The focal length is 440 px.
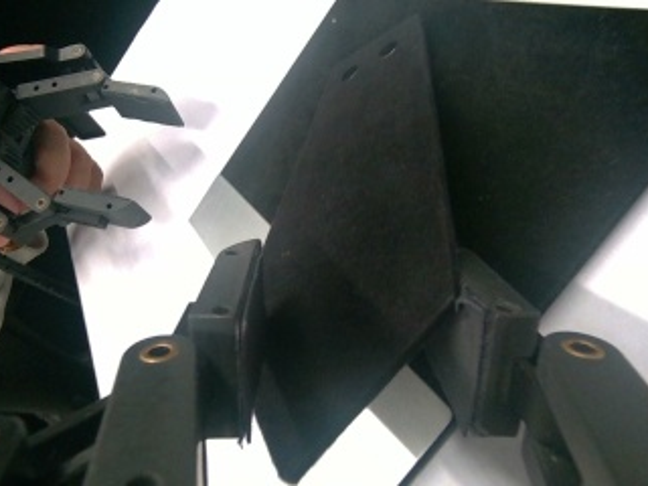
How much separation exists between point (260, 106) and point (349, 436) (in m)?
0.163

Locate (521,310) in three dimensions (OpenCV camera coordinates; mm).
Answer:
(29, 10, 66)

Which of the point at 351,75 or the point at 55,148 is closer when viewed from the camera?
the point at 351,75

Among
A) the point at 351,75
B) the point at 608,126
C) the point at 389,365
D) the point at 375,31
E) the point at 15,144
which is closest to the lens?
the point at 389,365

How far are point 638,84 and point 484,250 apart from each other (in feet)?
0.172

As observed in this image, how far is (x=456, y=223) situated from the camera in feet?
0.407

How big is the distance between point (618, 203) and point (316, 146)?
7.5 cm

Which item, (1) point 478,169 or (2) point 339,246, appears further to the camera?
(1) point 478,169

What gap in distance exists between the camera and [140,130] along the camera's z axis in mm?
322

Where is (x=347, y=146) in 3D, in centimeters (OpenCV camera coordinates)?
(0.6, -2.4, 11.2)

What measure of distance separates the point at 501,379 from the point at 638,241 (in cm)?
5.2

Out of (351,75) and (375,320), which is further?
(351,75)

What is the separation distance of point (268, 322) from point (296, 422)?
2.3 cm

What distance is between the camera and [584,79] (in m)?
0.116

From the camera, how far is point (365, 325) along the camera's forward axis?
0.260 ft

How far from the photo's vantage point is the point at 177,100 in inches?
11.75

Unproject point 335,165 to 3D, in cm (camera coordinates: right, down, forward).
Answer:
(0.3, -1.9, 11.0)

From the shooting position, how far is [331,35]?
0.192 meters

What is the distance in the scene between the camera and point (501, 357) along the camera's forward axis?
0.065 metres

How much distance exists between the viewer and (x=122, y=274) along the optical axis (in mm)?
252

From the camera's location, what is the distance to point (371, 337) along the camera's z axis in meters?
0.077

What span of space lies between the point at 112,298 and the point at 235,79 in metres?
0.145

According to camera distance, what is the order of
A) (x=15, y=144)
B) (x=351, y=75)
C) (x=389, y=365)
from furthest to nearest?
(x=15, y=144), (x=351, y=75), (x=389, y=365)
